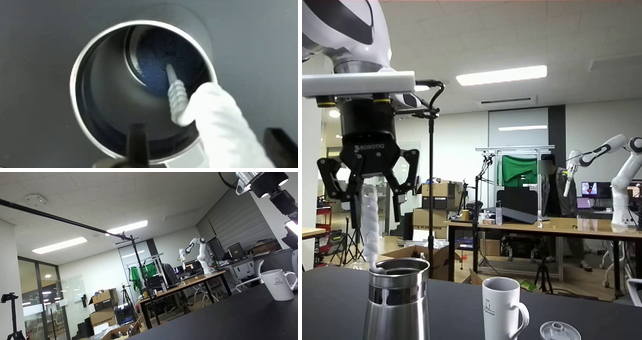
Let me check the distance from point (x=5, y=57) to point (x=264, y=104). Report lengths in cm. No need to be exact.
30
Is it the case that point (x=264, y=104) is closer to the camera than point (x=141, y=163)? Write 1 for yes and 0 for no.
0
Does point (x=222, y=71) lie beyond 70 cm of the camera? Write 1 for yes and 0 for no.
0
